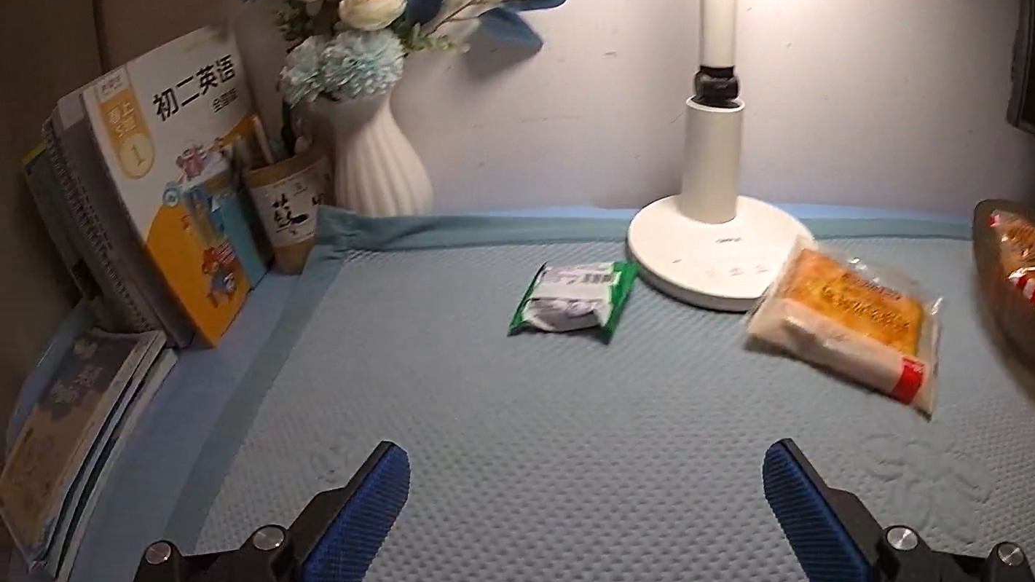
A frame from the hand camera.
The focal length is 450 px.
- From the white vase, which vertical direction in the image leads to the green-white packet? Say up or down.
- Down.
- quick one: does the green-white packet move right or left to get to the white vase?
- Left.
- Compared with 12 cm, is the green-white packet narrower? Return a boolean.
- True
